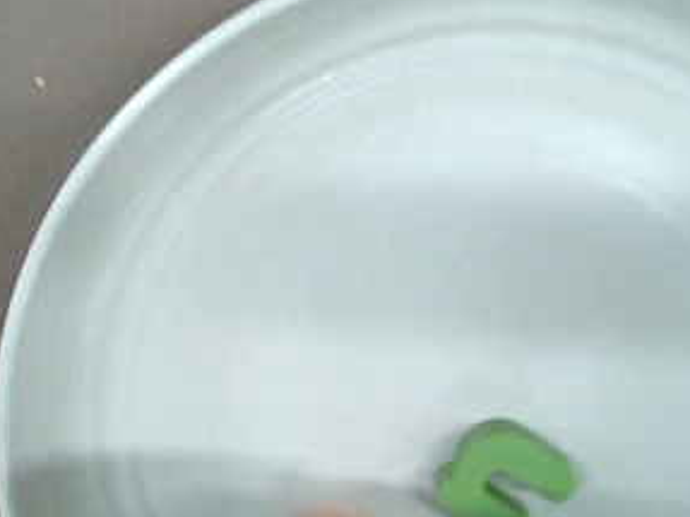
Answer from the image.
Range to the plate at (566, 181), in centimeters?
18.7

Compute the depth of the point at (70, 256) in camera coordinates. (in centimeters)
17.4

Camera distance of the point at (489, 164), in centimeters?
18.7

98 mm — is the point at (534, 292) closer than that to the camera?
No.

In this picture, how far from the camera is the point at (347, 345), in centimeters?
19.5

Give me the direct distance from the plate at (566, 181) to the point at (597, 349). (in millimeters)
37

